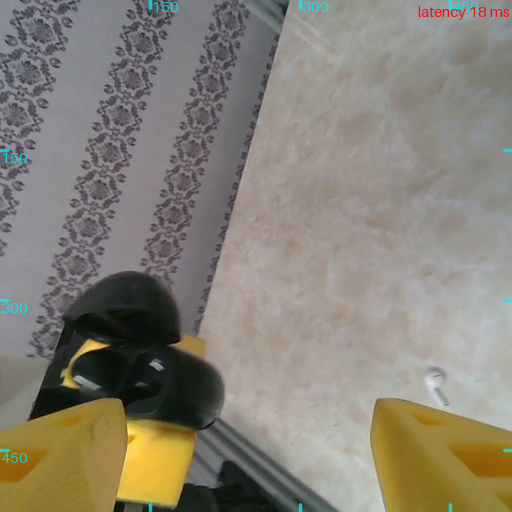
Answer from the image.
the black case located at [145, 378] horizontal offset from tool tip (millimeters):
28 to the left
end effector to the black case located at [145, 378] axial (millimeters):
21
